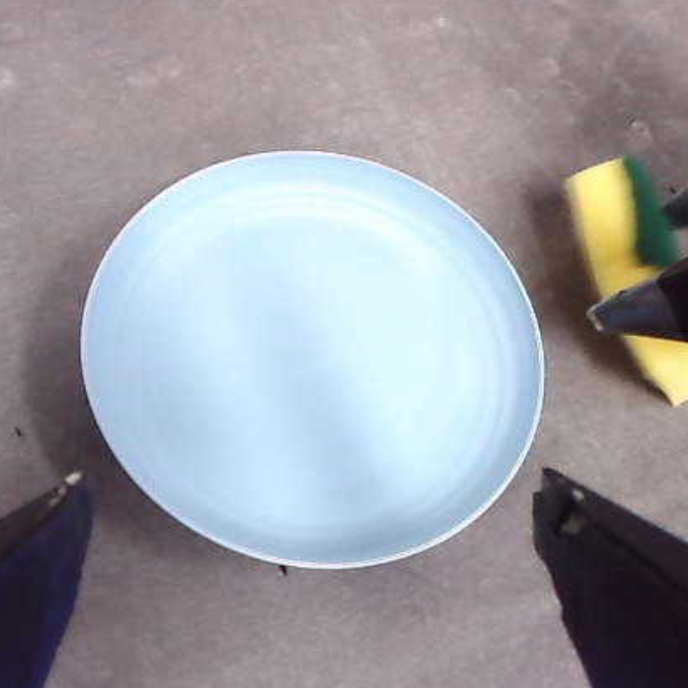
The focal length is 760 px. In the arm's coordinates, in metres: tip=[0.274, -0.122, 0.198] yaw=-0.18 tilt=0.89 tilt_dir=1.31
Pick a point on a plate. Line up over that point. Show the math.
Plate: pixel (311, 361)
Spot straight below the gripper: (265, 659)
Gap right in the picture ≈ 0.017 m
Gap up in the picture ≈ 0.125 m
Picture right, in the arm's axes = (cos(yaw), sin(yaw)) = (cos(-0.18), sin(-0.18)) = (0.984, -0.179)
Picture up, in the arm's axes = (-sin(yaw), cos(yaw)) = (0.179, 0.984)
Move = gap right × picture right + gap up × picture up = 0.017 × (0.984, -0.179) + 0.125 × (0.179, 0.984) = (0.039, 0.120) m
Goal = tip + move = (0.274, -0.122) + (0.039, 0.120) = (0.313, -0.002) m
Length of the move = √(0.039² + 0.120²) = 0.126 m
Already lined up (within 0.02 m)? 0.126 ≥ 0.02, so no
